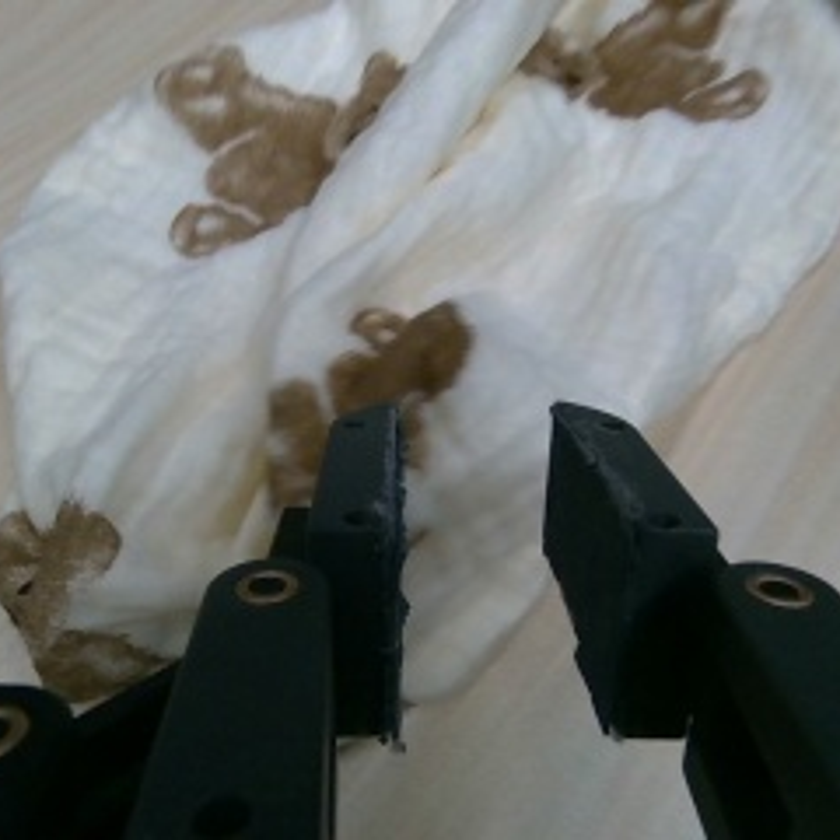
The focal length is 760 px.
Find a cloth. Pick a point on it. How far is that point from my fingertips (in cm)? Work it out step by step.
Where the fingertips would meet: at (474, 470), depth ≈ 11.4 cm
Cloth: at (467, 208), depth ≈ 17.9 cm
Forward = object depth - fingertip depth = 17.9 - 11.4 = 6.5 cm
Right of the fingertips ≈ 0.4 cm
Down from the fingertips ≈ -5.8 cm
Straight-line distance = √(forward² + right² + down²) = √(6.5² + 0.4² + (-5.8)²) = 8.7 cm
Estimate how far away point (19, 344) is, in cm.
16.1
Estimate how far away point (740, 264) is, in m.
0.195
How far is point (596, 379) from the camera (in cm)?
17.3
